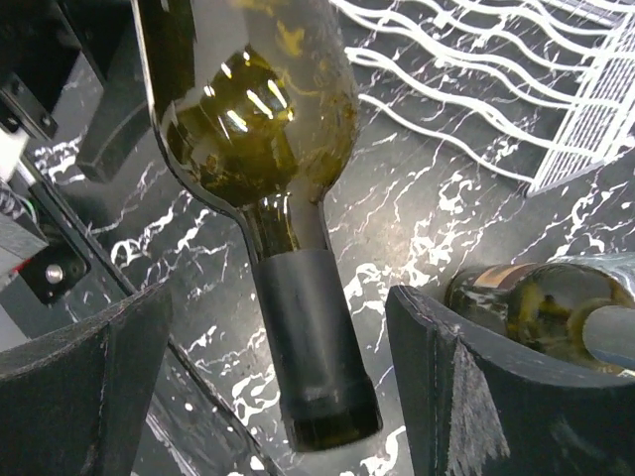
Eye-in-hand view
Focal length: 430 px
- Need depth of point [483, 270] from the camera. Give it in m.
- 0.377 metres.
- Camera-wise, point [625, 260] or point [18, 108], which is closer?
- Point [18, 108].
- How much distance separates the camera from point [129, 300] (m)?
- 0.124 metres.
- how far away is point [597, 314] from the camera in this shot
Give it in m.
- 0.218 metres.
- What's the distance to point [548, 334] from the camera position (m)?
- 0.245 metres.
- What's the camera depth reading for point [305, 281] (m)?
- 0.123 metres.
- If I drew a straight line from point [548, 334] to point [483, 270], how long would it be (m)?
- 0.135 metres.
